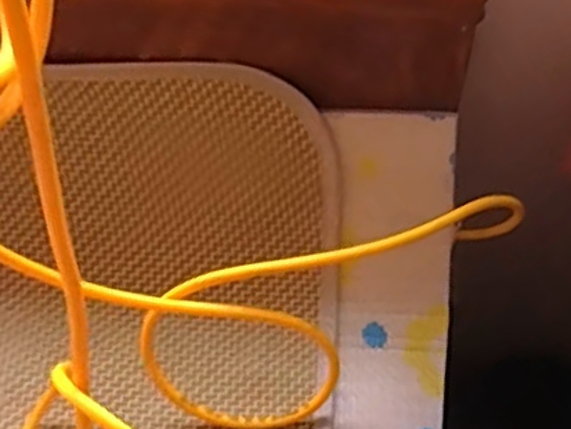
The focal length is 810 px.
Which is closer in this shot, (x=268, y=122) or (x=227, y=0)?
(x=227, y=0)

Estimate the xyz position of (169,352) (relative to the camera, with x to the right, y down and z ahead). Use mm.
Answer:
(-85, 101, 600)

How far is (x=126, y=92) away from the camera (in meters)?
0.594

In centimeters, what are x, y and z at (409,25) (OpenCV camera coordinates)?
(8.0, -11.9, 52.6)

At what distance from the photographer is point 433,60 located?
0.546 metres

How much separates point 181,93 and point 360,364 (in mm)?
233

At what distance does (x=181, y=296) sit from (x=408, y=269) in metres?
0.190

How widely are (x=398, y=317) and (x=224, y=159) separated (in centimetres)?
17.6

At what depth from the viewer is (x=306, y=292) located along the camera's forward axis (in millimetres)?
621

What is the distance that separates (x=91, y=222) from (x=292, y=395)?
0.206 meters

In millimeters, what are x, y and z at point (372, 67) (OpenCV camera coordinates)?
(59, -98, 556)

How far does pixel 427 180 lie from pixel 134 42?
22.4 centimetres

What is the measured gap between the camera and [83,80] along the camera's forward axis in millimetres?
590

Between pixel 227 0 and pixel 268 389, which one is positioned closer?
pixel 227 0

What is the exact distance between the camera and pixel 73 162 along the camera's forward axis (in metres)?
0.628

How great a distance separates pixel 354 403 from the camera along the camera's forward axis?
0.579 m

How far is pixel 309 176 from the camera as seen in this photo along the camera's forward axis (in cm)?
61.1

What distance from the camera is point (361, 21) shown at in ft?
1.739

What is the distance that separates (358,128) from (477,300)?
43.3 cm

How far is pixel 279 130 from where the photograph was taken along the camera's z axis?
1.962 feet
